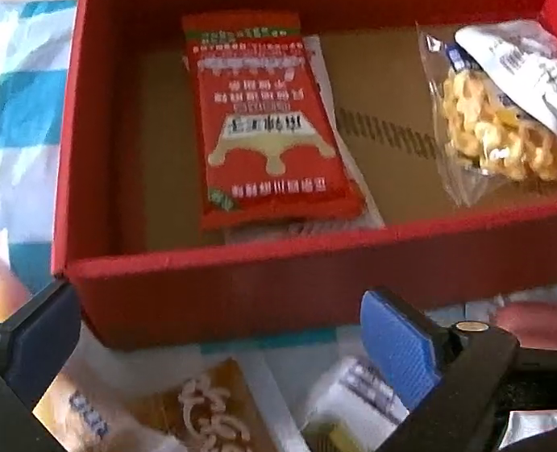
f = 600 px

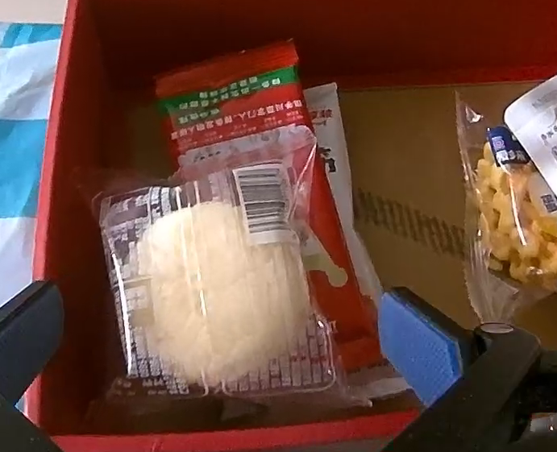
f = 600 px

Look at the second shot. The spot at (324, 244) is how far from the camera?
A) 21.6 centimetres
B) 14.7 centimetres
A)
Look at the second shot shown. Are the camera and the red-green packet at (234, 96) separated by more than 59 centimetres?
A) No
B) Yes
A)
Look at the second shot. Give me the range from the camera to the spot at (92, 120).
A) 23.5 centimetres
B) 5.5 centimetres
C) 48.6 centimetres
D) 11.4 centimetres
A)
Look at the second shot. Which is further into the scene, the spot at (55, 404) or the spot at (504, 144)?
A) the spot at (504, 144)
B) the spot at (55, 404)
A)
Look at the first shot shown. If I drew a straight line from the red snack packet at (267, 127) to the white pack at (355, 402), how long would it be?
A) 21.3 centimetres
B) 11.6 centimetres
B)
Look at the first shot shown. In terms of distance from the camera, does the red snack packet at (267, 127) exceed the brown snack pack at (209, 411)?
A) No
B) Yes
B)
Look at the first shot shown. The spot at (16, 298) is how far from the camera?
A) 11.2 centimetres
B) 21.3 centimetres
B)
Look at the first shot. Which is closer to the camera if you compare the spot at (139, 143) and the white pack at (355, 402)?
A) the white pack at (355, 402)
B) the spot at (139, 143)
A)
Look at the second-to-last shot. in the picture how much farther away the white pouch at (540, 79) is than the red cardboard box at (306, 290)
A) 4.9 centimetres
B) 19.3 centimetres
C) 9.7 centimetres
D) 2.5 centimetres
A)
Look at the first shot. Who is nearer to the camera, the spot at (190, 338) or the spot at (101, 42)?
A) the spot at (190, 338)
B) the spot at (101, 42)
A)
